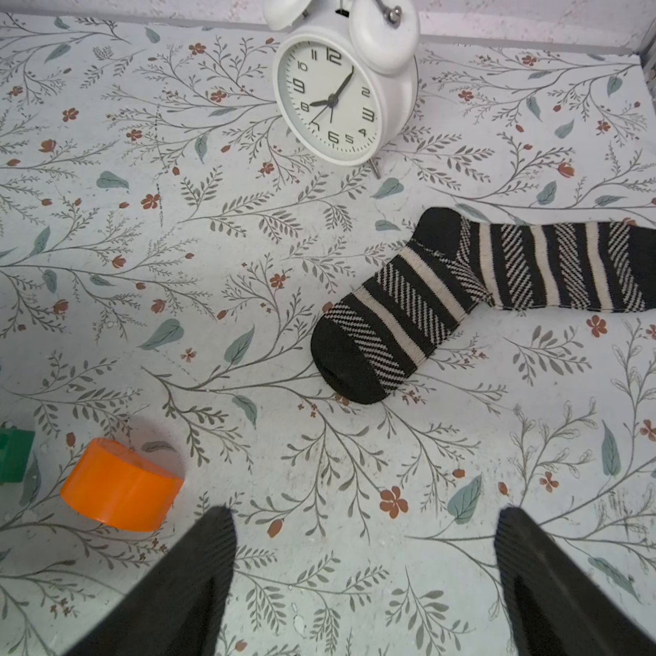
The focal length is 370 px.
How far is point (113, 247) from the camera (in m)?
0.316
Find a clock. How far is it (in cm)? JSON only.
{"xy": [337, 97], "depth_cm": 29.3}
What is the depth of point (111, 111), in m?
0.373
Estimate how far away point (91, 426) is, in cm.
26.4
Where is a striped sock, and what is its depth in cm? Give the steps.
Position in the image: (497, 290)
Endpoints: (313, 334), (645, 227)
Apparent size = sqrt((645 - 313)^2 + (334 - 227)^2) = 349 px
Real size: about 30.0 cm
Distance from the camera = focal length * real size / apparent size = 370 * 30.0 / 349 = 31.8 cm
